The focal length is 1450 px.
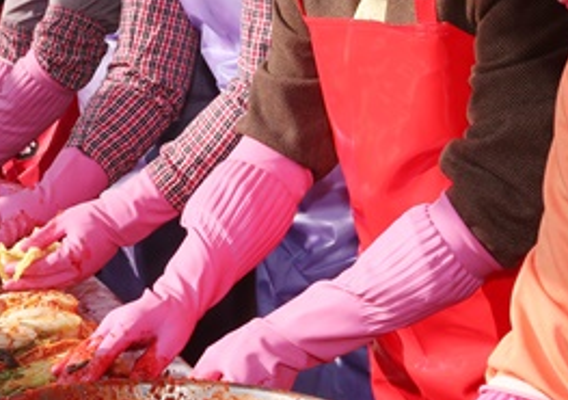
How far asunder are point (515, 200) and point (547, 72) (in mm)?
229

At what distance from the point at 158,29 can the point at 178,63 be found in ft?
0.37

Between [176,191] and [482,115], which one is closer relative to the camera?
[482,115]

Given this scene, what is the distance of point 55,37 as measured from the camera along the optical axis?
4.50m

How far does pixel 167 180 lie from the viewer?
11.3 feet

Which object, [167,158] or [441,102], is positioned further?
[167,158]

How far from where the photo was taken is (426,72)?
2.77m

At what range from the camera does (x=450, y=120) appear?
9.21ft

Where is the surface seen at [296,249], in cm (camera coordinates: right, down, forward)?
(3, 13, 373)

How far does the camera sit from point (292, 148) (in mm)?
3139

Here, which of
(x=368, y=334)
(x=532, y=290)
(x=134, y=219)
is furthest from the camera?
(x=134, y=219)

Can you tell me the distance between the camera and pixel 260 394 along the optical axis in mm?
2238

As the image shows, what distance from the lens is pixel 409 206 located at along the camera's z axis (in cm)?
292

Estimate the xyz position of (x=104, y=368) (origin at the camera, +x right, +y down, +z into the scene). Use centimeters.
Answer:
(-33, 31, 267)

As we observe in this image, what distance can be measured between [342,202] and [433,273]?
39.2 inches

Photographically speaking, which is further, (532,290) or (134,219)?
(134,219)

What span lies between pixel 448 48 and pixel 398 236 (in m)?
0.37

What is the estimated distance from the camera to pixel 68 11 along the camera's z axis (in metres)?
4.47

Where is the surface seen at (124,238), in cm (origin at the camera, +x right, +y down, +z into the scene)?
(-38, 9, 340)

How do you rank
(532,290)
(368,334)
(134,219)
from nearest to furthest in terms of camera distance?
(532,290)
(368,334)
(134,219)

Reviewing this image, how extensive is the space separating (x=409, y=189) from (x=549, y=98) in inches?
18.3

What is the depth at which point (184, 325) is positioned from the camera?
2.91 m

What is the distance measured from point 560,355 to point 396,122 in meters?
0.82
